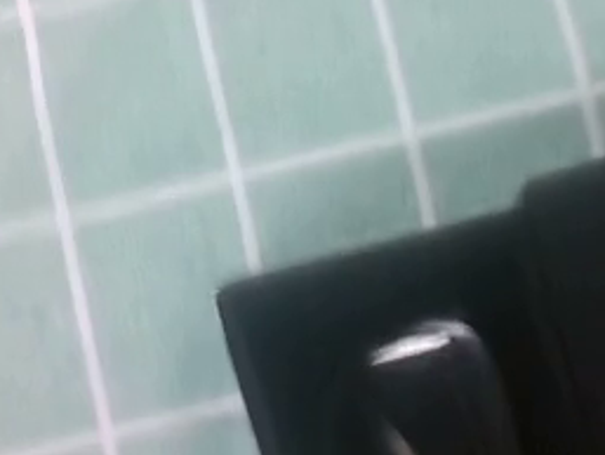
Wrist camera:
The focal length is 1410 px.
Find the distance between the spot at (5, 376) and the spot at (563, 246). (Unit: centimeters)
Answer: around 12.5 cm
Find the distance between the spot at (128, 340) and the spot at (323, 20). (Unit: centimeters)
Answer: around 8.4 cm
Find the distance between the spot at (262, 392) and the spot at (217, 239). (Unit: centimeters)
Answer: around 4.9 cm
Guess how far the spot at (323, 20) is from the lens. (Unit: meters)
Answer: around 0.317 m
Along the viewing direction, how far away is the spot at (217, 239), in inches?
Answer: around 12.3 in
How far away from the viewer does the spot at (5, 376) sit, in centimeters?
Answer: around 31.2 cm
